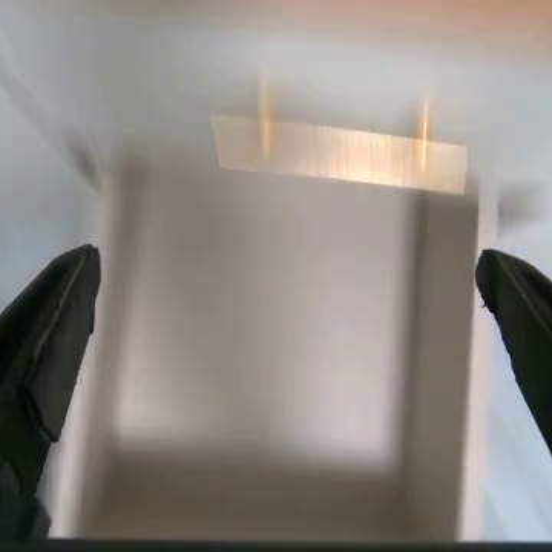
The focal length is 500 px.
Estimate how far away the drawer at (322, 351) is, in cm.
46.6
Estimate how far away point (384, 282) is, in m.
0.522
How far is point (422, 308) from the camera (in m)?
0.515
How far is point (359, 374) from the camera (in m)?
0.517
